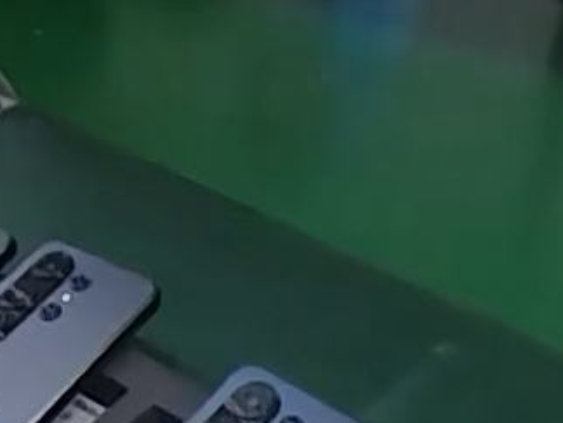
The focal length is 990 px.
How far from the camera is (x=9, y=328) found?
444mm

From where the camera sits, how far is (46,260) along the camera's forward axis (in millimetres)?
468

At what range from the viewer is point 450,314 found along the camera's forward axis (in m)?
0.51

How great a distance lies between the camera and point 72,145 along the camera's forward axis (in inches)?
25.31

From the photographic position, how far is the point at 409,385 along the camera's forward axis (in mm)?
455

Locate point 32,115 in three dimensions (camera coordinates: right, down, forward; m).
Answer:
(-0.173, -0.066, 0.690)

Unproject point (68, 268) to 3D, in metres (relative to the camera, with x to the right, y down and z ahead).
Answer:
(-0.099, 0.027, 0.462)

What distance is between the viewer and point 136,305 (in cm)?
44.1

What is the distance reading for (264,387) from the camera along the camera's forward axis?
0.39m

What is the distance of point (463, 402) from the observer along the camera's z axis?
0.44 meters

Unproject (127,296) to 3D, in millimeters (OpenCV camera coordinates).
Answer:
(-69, 38, 441)

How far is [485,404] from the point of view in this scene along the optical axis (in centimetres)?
43.9
